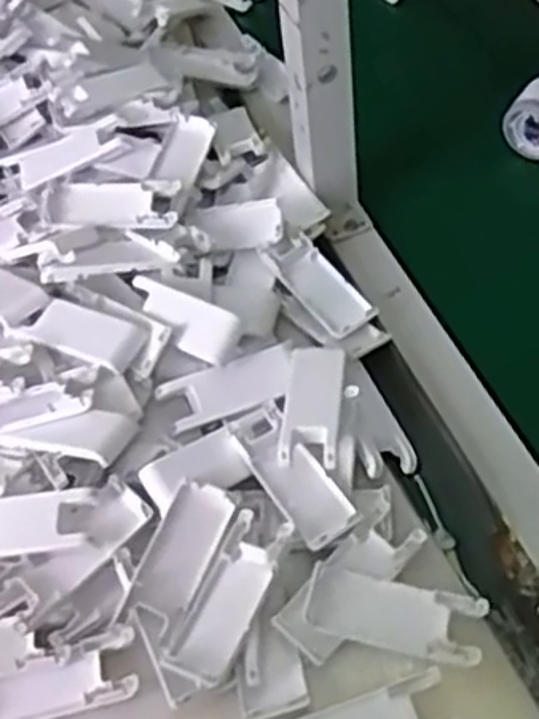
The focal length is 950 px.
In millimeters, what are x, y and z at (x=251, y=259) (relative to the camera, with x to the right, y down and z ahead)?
(-14, -80, 739)

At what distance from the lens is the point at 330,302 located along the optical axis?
2.336 feet

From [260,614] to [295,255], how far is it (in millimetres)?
278

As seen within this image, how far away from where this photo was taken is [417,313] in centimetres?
73.4

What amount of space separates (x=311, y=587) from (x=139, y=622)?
0.10m

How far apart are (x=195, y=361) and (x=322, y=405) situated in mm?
96

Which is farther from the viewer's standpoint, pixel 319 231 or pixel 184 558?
pixel 319 231

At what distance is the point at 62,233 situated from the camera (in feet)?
2.40

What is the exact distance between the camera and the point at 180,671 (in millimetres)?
556

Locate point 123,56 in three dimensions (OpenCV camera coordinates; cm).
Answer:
(-13.2, -27.5, 84.9)

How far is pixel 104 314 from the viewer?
687 millimetres

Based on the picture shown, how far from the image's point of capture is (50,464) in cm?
62.4

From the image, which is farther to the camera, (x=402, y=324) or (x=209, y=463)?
(x=402, y=324)

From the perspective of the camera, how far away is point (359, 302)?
2.315 ft

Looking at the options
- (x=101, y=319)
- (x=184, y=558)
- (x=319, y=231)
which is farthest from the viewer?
(x=319, y=231)

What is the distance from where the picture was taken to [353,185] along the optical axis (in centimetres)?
77.5

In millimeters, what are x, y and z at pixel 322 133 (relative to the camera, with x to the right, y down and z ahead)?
(42, -178, 729)

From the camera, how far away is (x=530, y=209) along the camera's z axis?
855 mm

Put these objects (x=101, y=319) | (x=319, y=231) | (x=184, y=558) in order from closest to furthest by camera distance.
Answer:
(x=184, y=558)
(x=101, y=319)
(x=319, y=231)

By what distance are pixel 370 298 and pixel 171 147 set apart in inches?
8.25

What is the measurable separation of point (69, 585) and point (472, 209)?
0.50 metres

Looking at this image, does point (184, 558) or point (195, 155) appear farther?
point (195, 155)

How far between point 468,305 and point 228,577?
16.36 inches
